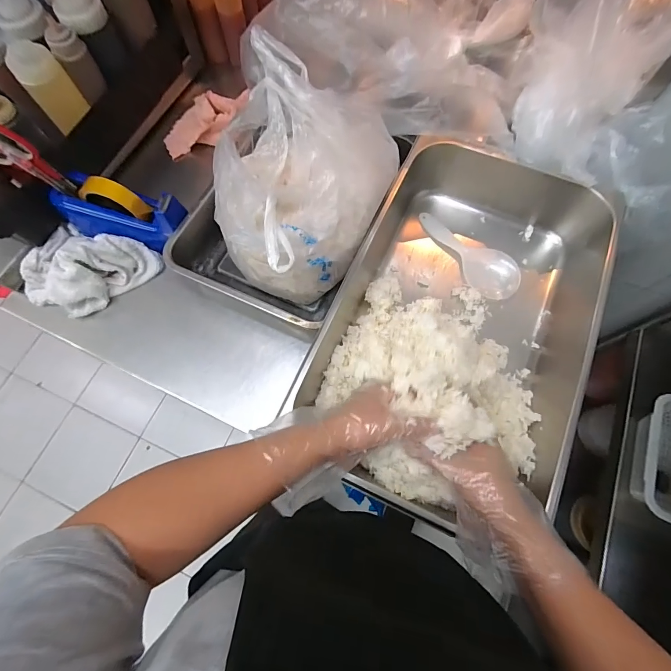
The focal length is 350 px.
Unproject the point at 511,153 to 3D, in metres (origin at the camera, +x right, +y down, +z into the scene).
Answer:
(0.277, -0.287, 0.547)

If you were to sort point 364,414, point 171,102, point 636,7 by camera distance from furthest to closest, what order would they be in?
point 171,102
point 636,7
point 364,414

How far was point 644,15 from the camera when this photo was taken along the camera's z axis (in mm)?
420

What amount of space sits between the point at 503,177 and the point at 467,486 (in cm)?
53.1

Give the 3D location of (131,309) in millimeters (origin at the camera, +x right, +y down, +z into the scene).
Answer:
(-342, -44, 583)

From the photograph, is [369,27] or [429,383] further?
[369,27]

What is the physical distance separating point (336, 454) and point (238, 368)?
271 mm

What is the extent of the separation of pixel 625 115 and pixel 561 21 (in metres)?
0.161

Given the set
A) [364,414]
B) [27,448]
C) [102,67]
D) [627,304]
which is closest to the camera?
[364,414]

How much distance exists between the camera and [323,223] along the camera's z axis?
43.7 cm

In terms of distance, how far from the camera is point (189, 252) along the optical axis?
56.8cm

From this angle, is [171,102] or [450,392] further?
[171,102]

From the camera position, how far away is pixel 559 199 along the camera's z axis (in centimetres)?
59.0

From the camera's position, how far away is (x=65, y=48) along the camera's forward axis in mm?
509

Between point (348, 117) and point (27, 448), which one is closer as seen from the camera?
point (348, 117)

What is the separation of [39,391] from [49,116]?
1.379 metres

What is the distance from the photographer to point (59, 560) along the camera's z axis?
20.5cm

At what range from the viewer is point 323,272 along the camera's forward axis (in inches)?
20.29

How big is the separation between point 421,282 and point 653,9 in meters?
0.417

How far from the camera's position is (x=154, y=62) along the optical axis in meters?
0.636

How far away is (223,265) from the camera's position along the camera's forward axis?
60.3cm

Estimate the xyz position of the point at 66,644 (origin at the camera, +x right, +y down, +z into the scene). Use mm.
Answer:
(-128, 147, 166)

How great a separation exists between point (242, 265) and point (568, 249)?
0.529 m
